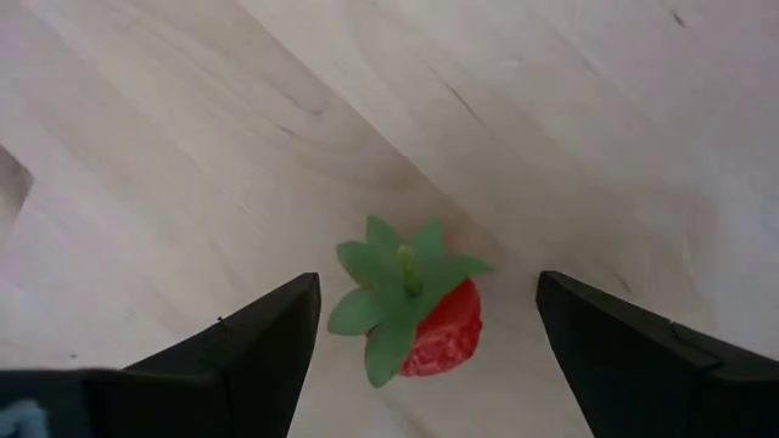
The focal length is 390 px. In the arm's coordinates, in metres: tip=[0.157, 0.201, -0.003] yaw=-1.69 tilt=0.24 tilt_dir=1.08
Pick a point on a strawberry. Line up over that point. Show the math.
Strawberry: pixel (414, 309)
Going straight down, the gripper lands at: (428, 288)
Error right in the picture ~ -0.001 m
Error up in the picture ~ 0.004 m
Picture right, in the arm's axes = (cos(yaw), sin(yaw)) = (cos(-1.69), sin(-1.69)) = (-0.119, -0.993)
Picture up, in the arm's axes = (-sin(yaw), cos(yaw)) = (0.993, -0.119)
Move = error right * picture right + error up * picture up = -0.001 * (-0.119, -0.993) + 0.004 * (0.993, -0.119) = (0.004, 0.001) m
Goal = tip + move = (0.157, 0.201) + (0.004, 0.001) = (0.161, 0.202) m
Length of the move = sqrt(0.004**2 + 0.001**2) = 0.004 m
Already lined up (within 0.02 m)? 0.004 < 0.02, so yes
